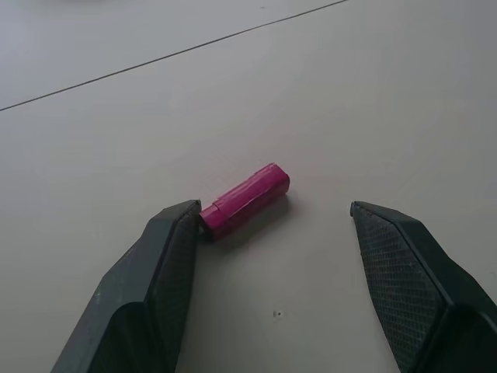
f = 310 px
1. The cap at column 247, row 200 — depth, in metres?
Approximately 0.097m.
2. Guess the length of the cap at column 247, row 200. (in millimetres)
Best guess, 32mm.
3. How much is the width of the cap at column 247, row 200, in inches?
The cap at column 247, row 200: about 0.4in.
